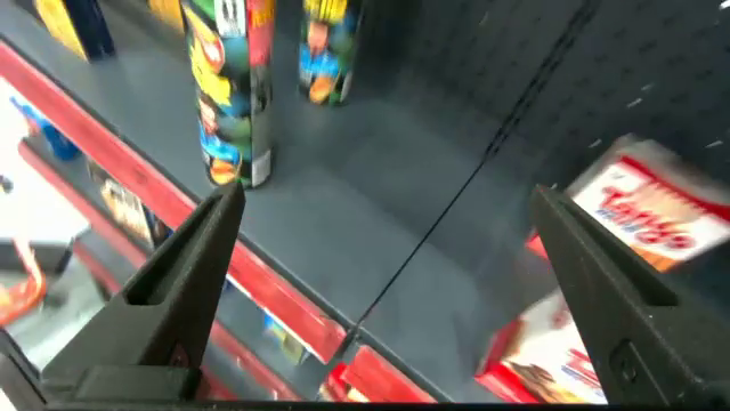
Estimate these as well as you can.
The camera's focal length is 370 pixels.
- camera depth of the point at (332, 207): 0.377 metres
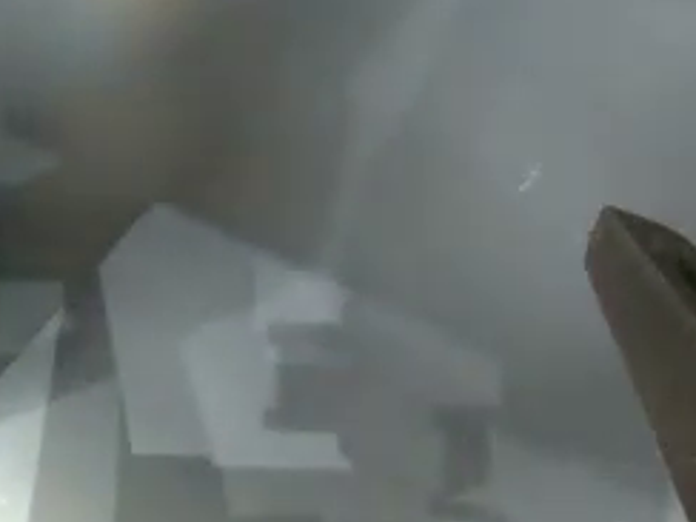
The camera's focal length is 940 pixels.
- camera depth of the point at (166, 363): 0.220 metres
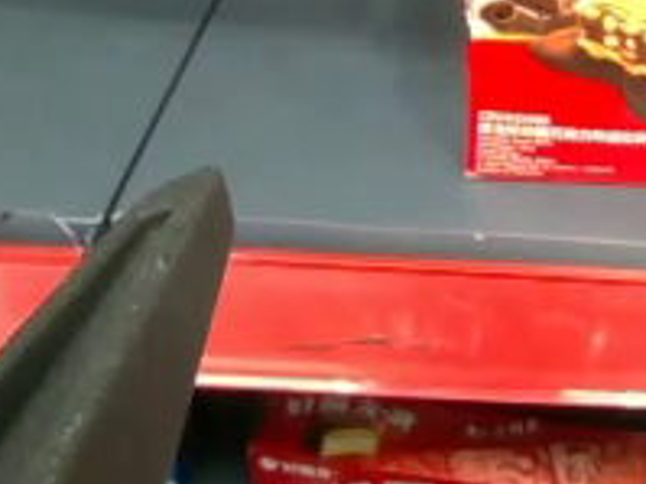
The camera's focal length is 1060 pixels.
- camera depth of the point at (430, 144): 0.336 metres
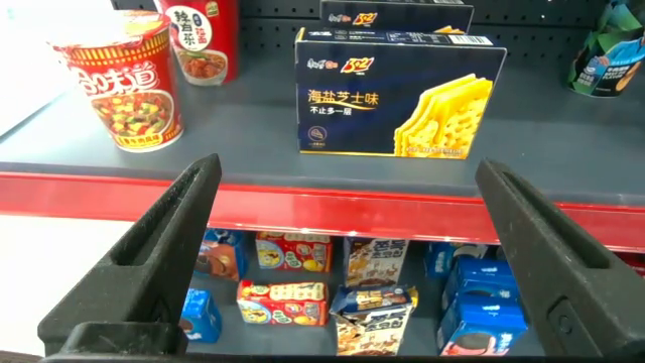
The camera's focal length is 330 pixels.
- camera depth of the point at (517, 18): 0.425 metres
